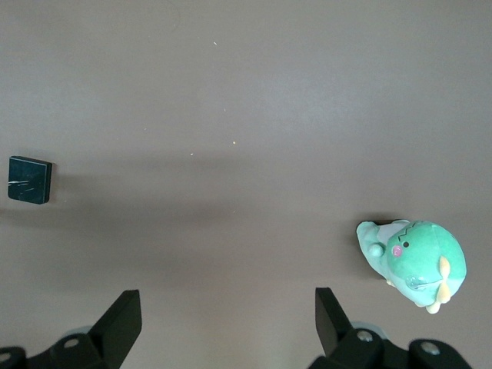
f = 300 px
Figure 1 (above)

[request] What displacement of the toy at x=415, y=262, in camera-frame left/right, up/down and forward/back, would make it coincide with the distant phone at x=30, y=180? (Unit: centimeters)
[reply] 65.5 cm left; 11.9 cm up; 15.0 cm forward
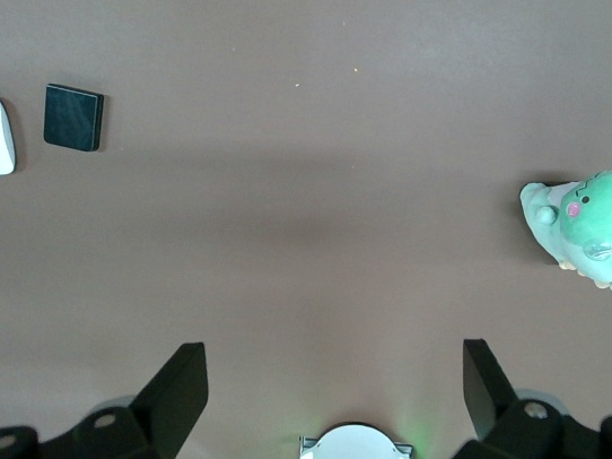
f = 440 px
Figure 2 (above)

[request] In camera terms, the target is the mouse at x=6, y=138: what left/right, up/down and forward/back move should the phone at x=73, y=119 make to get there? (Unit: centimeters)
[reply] 10.2 cm left; 2.6 cm down; 0.8 cm forward
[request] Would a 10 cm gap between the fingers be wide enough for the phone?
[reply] yes
